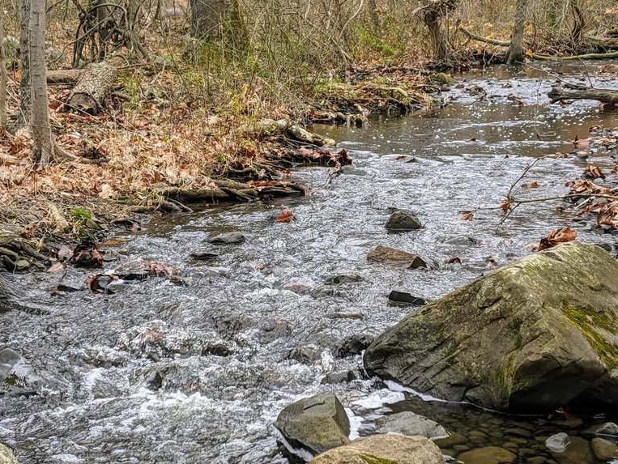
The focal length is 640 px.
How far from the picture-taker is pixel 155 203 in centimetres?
726

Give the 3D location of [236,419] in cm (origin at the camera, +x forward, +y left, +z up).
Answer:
(343, 39, -101)

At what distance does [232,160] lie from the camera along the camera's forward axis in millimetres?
8346

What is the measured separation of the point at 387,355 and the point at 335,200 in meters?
3.88

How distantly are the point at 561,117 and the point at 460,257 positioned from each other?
307 inches

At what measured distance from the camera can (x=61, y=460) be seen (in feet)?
10.1

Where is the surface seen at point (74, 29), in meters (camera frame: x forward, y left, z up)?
(16.09, 5.91, 5.10)

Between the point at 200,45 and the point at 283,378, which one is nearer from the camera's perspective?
the point at 283,378

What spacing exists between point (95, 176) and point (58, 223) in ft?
4.75

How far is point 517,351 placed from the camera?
11.1 feet

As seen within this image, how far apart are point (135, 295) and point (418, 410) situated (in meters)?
2.52

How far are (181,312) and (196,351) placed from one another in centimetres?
56

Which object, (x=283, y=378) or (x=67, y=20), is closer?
(x=283, y=378)

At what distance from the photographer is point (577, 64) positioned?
1919cm

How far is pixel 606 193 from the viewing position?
6.47 m

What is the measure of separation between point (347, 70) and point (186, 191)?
9.43 metres

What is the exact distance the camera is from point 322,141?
33.9 ft

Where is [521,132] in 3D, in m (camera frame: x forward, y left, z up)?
(10.92, -3.63, 1.70)

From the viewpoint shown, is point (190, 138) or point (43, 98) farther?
point (190, 138)

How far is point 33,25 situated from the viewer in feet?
22.5

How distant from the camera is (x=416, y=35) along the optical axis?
19.5 metres

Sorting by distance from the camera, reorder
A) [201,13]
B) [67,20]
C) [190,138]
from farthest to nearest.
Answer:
[67,20]
[201,13]
[190,138]

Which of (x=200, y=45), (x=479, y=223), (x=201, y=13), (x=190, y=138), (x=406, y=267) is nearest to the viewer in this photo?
(x=406, y=267)
